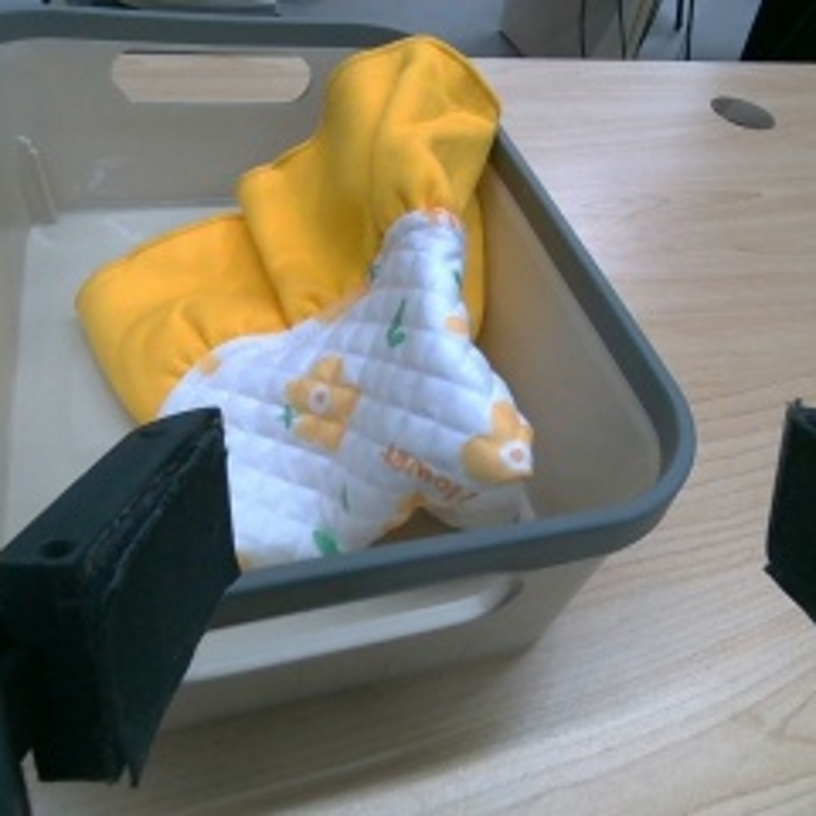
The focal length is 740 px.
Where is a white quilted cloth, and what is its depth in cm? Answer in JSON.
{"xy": [379, 430], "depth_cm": 21.2}
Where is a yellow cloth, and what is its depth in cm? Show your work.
Location: (236, 277)
Edge pixels: (85, 283), (481, 172)
Span in the image = sqrt((481 - 85)^2 + (283 - 172)^2) = 411 px
True span ≈ 15.4 cm
Distance from the camera = focal length * true span / span in the image = 740 * 15.4 / 411 = 27.7 cm
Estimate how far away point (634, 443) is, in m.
0.207
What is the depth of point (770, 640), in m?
0.253
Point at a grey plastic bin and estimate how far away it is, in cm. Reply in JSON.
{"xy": [56, 164], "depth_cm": 32.2}
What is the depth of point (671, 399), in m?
0.192
